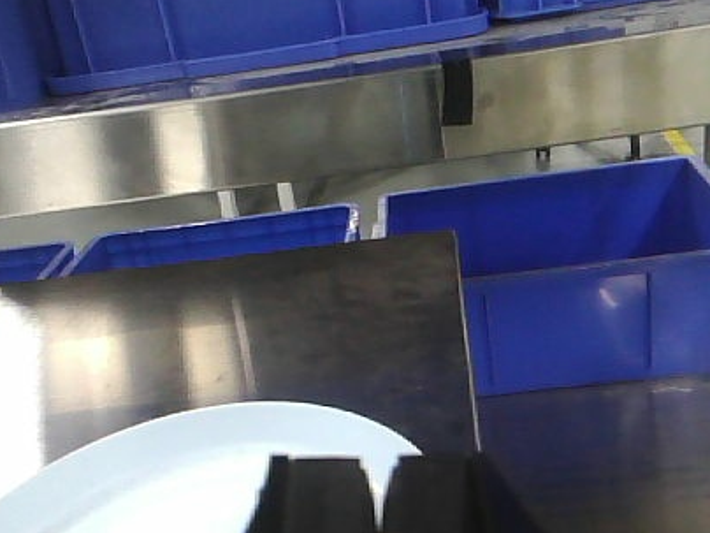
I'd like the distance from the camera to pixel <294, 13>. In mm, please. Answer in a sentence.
Relative to the camera, pixel <294, 13> sits at a depth of 669 mm.
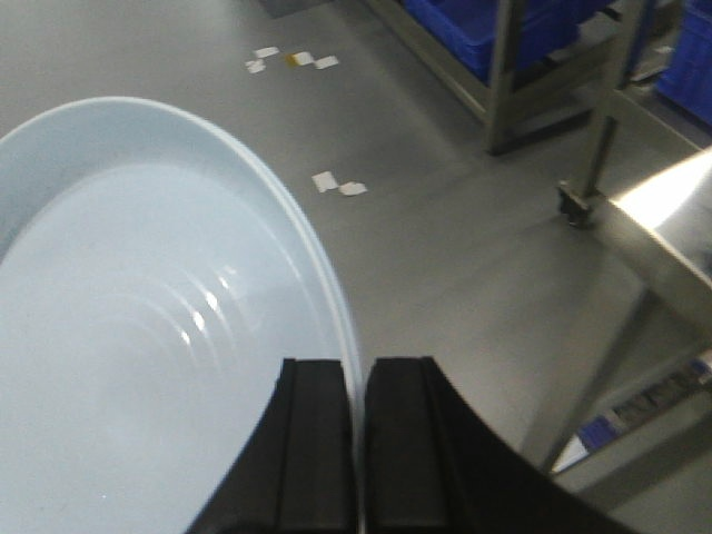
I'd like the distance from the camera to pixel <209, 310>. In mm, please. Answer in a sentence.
Relative to the camera, pixel <209, 310> sits at a depth of 166 mm.
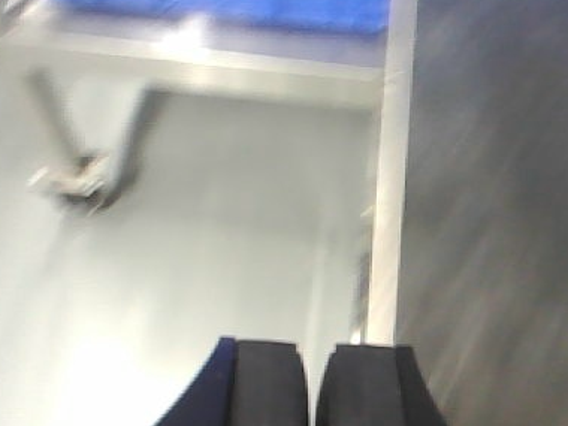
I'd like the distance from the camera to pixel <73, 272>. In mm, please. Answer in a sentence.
Relative to the camera, pixel <73, 272> sits at a depth of 1059 mm.
